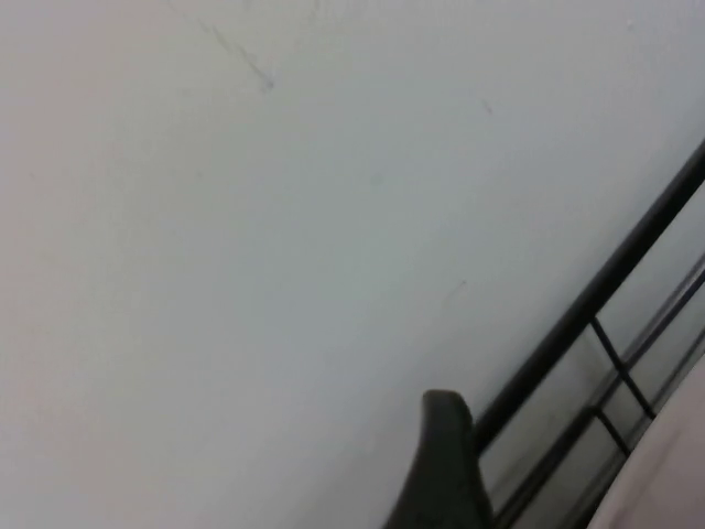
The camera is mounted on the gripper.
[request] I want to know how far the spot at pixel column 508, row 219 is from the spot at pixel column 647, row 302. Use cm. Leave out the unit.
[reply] 10.1
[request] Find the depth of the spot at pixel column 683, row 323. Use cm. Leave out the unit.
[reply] 33.1
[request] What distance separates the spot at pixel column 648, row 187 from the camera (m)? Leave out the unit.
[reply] 0.290
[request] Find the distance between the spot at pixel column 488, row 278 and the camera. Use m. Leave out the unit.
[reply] 0.255
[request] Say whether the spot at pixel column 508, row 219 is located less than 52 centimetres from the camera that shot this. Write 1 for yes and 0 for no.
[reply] 1
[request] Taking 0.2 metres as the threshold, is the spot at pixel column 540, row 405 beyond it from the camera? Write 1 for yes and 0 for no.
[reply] 1
